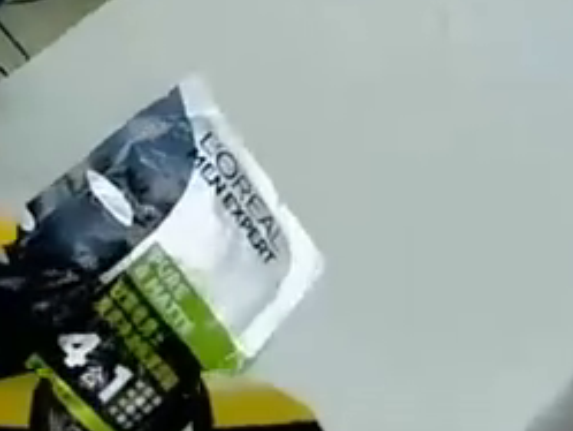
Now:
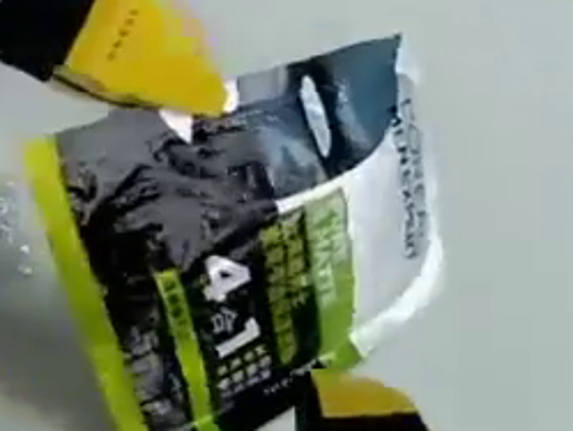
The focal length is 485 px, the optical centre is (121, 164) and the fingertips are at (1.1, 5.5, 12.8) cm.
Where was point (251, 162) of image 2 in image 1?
[59, 259]
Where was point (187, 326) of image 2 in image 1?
[66, 388]
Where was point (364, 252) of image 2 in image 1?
[207, 279]
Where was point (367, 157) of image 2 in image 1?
[175, 205]
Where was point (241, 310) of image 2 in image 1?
[106, 363]
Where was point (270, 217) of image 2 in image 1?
[98, 290]
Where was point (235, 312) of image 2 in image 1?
[101, 367]
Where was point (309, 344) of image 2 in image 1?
[188, 366]
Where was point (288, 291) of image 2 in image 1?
[143, 336]
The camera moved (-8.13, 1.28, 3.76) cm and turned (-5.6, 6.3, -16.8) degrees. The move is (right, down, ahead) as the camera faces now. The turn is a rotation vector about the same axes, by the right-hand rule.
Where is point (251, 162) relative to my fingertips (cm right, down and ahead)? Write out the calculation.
Same point in image 1: (59, 259)
Lens distortion: small
Corrected for the turn = (59, 259) rotated by (5.6, -6.3, 16.8) degrees = (-13, 183)
Disparity in x = -13 - 251 = -264 px
Pixels from centre = -13 - 121 = -134 px
Depth = (focal length * move right - pixels from centre * move ahead) / disparity = (485 * (-8.13) - (-134) * 3.76) / (-264) = (-3943.05 - (-503.84)) / (-264) = -3439.21 / (-264) = 13.0 cm
Right of the camera = (x - centre x) * depth / focal length = (251 - 121) * 13.0 / 485 = 3.5 cm
Down from the camera = (y - centre y) * depth / focal length = (162 - 164) * 13.0 / 485 = -0.1 cm
Offset = (right, down, depth) - fingertips = (3.5, -0.1, 13.0) - (1.1, 5.5, 12.8) = (2.4, -5.6, 0.2) cm
Is that point where the fingertips would close? no
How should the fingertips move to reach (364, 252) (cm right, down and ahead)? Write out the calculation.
Same point in image 1: (207, 279)
Lens distortion: too large to triangulate
Estimated depth: about 15.5 cm
Right of the camera: about 8.6 cm
Down from the camera: about 3.1 cm
Offset = (right, down, depth) - fingertips = (8.6, 3.1, 15.5) - (1.1, 5.5, 12.8) = (7.5, -2.4, 2.7) cm
Is that point where the fingertips would close? no
